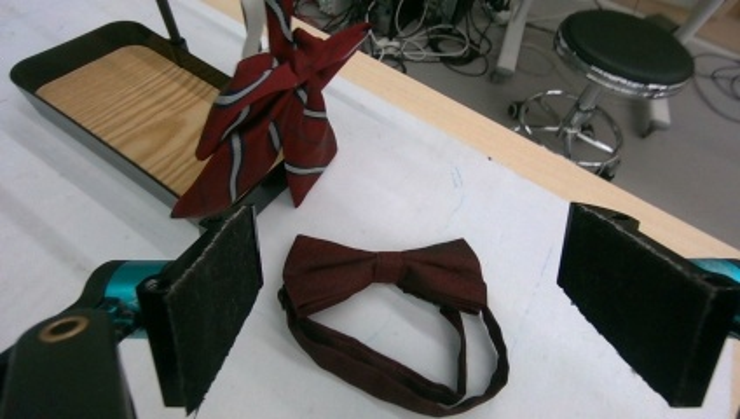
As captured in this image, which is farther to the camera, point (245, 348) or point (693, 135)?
point (693, 135)

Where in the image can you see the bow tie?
(390, 269)

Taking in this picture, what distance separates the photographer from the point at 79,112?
270 mm

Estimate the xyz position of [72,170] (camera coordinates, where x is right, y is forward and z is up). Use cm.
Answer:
(-20.0, 25.3, 2.6)

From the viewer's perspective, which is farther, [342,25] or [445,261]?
[342,25]

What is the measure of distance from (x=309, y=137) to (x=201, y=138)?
77 mm

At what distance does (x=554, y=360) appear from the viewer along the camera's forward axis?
22.4 centimetres

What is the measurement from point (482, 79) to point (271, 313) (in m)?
1.430

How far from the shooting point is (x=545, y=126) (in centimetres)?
118.6

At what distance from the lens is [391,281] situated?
22.9cm

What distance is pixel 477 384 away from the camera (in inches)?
8.27

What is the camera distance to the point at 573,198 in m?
0.326

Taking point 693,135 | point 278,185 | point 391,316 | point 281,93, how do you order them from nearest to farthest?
point 281,93 → point 391,316 → point 278,185 → point 693,135

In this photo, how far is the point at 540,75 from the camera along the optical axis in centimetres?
150.6

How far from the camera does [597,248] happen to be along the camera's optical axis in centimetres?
8.7

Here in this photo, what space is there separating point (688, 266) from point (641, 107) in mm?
1775

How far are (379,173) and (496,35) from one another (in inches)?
63.74

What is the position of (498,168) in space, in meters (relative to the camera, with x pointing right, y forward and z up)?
(0.104, 0.306, 0.033)
